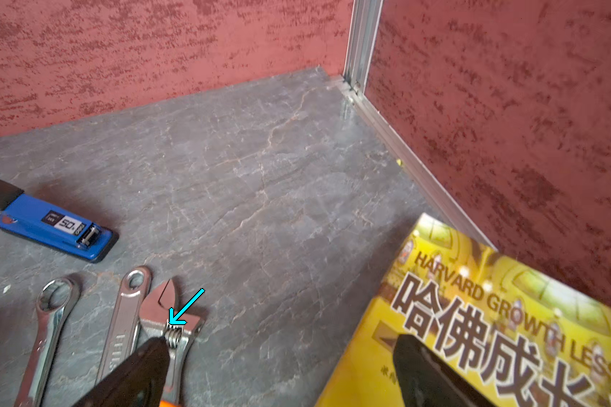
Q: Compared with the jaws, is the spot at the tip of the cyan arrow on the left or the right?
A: Left
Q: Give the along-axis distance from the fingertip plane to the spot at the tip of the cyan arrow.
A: 8.1 centimeters
